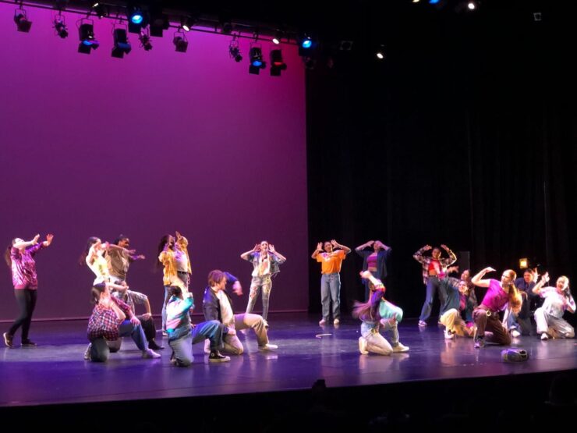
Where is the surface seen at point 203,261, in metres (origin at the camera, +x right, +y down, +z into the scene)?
(-1.57, 0.83, 13.24)

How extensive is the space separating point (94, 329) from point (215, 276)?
4.34 ft

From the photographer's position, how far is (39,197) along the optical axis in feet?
39.8

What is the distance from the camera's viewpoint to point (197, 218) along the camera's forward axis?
523 inches

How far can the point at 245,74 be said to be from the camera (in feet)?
45.2

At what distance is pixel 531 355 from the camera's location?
775cm

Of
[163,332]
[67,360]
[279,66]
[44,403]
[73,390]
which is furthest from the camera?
[279,66]

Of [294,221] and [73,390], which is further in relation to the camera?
[294,221]

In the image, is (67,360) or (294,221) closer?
(67,360)

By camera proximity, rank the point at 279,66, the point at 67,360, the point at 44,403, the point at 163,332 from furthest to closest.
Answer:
the point at 279,66
the point at 163,332
the point at 67,360
the point at 44,403

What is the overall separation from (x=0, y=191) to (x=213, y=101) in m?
4.11

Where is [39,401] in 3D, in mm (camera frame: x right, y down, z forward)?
(-1686, 1251, 4871)

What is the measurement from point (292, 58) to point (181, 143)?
2.86 m

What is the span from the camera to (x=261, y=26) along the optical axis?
10.8m

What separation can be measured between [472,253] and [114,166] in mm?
6704

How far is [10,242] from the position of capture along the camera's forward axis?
11.8 metres

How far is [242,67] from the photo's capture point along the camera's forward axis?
13.8 m

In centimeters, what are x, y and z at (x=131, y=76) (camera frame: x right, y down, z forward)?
(-281, -251, 1288)

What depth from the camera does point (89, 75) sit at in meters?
12.6

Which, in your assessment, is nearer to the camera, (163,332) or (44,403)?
(44,403)

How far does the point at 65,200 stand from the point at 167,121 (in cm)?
232

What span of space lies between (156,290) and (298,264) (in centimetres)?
284

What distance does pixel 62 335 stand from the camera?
9.97 m
